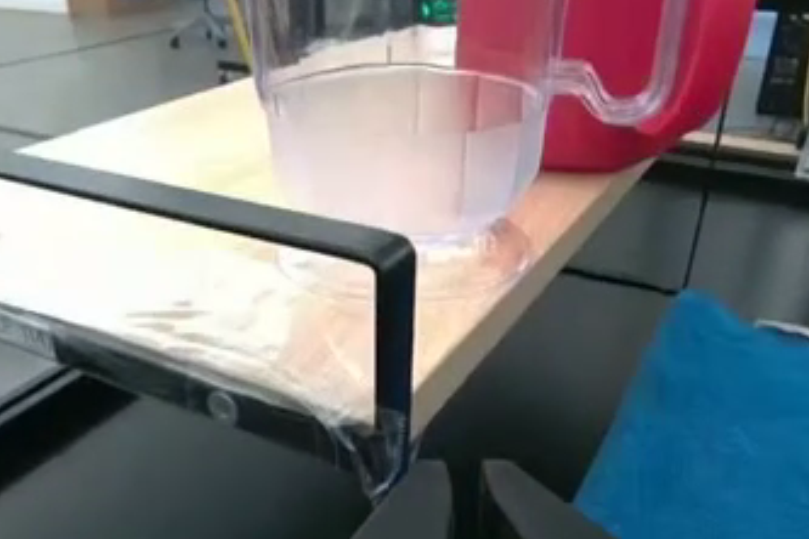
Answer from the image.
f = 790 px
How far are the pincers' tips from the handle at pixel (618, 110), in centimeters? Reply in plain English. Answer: The handle at pixel (618, 110) is 11.2 centimeters away.
